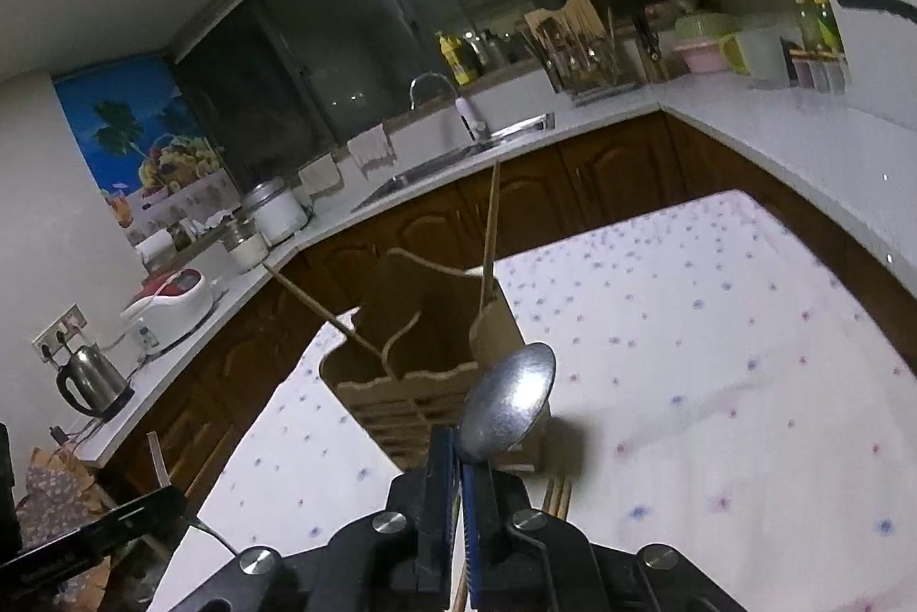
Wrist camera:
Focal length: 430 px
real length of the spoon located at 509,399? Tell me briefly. around 3.8cm
